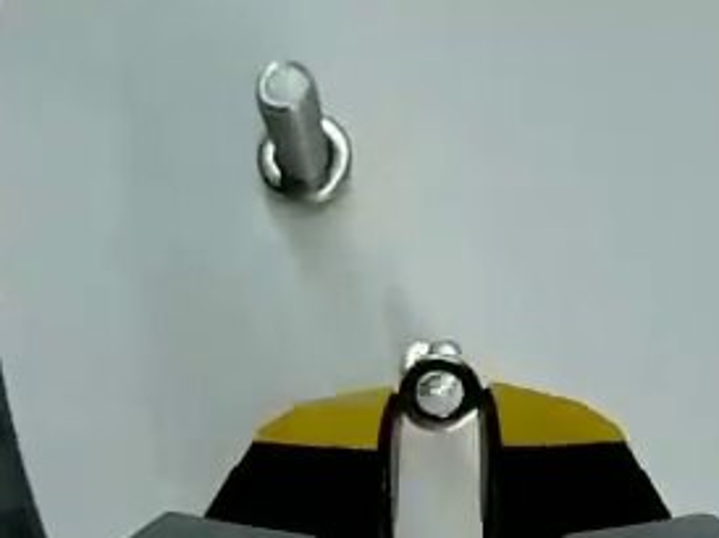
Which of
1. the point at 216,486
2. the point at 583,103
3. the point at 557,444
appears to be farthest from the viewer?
the point at 583,103

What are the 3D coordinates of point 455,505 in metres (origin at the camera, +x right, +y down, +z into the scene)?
(0.032, 0.088, 0.190)

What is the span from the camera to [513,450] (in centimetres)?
8.7

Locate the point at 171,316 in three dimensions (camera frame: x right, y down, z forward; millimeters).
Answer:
(-74, 21, 212)

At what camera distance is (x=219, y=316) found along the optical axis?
21.1 cm

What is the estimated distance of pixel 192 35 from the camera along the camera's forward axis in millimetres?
247

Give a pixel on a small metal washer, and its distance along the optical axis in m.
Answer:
(439, 389), 0.134 m

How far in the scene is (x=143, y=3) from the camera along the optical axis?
25.4cm

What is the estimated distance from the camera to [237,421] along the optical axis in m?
0.201

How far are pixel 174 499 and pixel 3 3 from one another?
0.293 meters

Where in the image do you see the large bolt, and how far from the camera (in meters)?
[297, 132], 0.173 meters

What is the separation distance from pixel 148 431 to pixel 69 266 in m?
0.078

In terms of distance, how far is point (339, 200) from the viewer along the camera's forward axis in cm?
22.2

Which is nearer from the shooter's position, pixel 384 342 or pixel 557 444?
pixel 557 444

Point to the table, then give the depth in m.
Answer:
(694, 40), 0.237 m

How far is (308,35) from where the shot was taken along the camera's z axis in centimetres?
24.4

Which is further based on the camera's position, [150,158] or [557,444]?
[150,158]

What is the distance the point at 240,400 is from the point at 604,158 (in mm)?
180

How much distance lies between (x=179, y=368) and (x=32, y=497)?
3.75 inches

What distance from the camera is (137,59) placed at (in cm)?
24.5
